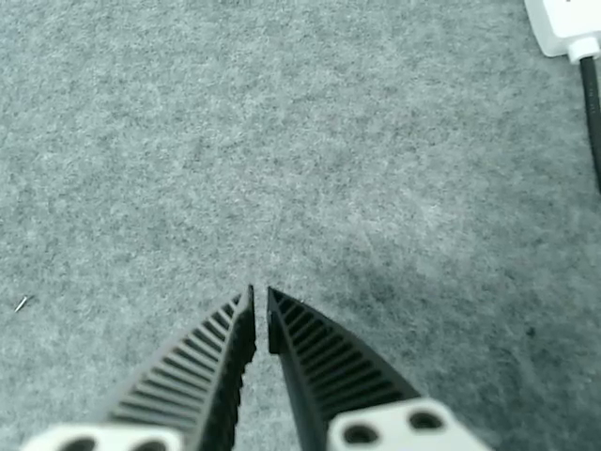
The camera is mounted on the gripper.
Along the viewing direction, how far away is the spot at pixel column 403, row 322?
(a) 24.6 centimetres
(b) 14.8 centimetres

b

Where along the depth axis is the spot at pixel column 344, row 292, counting from the camera?
(a) 8.9 centimetres
(b) 15.4 centimetres
(c) 5.2 centimetres
(d) 3.0 centimetres

b

Which one's nearer, the spot at pixel column 101, row 67 or the spot at pixel column 359, row 194?
(a) the spot at pixel column 359, row 194
(b) the spot at pixel column 101, row 67

a

does the spot at pixel column 488, row 126 exceed 40 centimetres in distance from the camera
(a) No
(b) Yes

a

What distance is the spot at pixel column 310, row 123 from the camera at?
(a) 9.4 centimetres
(b) 17.0 centimetres

b

